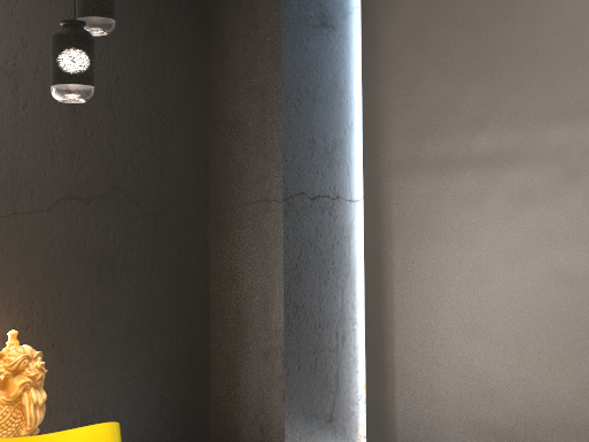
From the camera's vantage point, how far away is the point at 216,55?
5073mm

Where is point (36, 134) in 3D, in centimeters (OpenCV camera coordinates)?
(-118, -39, 464)

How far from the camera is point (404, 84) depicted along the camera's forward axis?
451 cm

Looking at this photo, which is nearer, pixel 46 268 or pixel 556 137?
pixel 556 137

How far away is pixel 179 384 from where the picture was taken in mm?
5035

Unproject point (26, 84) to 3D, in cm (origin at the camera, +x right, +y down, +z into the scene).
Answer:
(-122, -62, 462)

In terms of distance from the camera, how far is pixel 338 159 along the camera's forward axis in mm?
4737

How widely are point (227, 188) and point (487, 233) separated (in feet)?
4.70

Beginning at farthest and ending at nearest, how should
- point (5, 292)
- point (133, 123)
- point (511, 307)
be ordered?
point (133, 123), point (5, 292), point (511, 307)

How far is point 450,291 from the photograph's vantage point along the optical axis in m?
4.28

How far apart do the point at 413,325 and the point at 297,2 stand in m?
1.55

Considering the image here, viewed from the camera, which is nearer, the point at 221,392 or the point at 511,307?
the point at 511,307

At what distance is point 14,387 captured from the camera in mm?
4085

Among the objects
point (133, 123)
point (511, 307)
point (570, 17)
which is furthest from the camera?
point (133, 123)

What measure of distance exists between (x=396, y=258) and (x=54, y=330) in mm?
1594

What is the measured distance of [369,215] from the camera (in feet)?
15.5

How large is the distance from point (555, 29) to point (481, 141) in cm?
56

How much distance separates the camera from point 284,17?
458cm

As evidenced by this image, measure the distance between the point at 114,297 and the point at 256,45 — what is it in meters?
1.37

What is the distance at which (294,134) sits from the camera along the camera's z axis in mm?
4604

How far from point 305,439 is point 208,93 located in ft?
5.82

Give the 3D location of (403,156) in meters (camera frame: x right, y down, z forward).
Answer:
(0.49, -0.29, 4.52)

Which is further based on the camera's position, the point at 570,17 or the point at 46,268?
the point at 46,268
